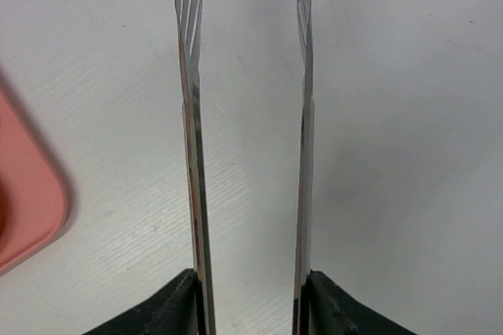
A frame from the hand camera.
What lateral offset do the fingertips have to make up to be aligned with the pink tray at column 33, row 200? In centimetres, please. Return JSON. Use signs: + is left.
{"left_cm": 16.2}
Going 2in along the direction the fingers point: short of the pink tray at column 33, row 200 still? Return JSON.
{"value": true}
